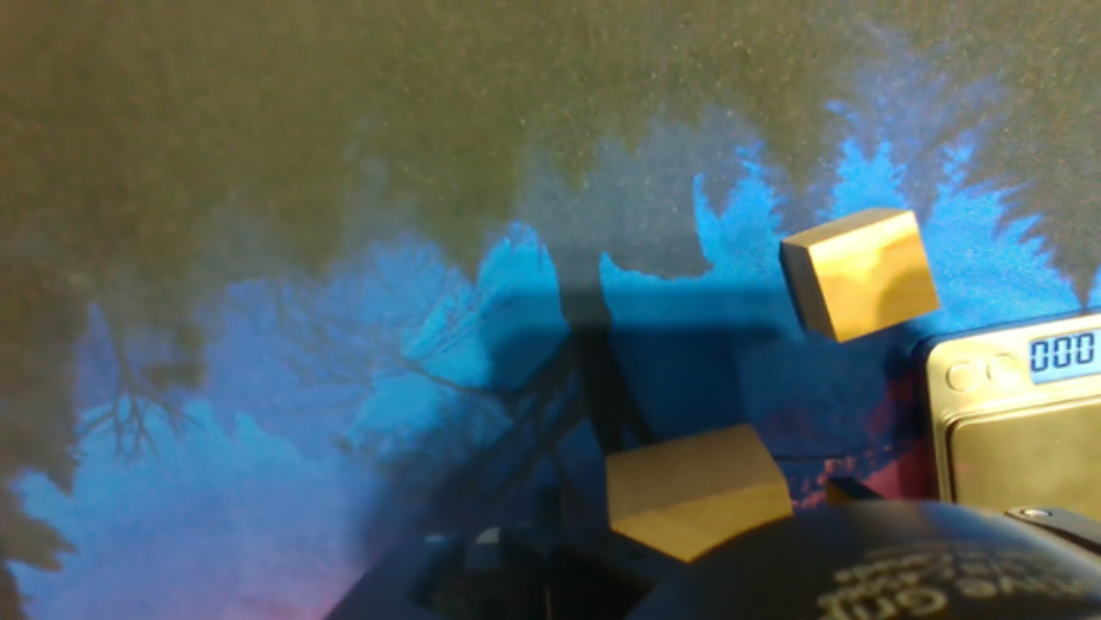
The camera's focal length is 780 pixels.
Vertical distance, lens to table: 24.9 centimetres
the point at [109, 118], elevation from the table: 0.0 centimetres
